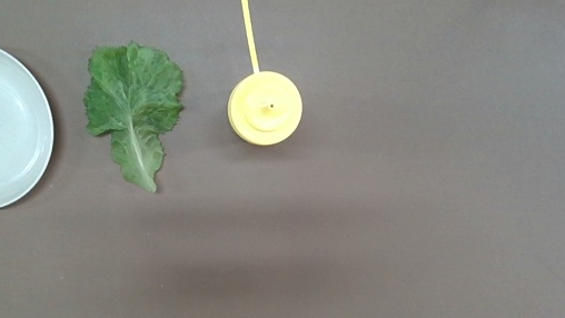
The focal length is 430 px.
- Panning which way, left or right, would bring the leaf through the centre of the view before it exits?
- left
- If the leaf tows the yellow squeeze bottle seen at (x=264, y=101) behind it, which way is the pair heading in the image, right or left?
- left
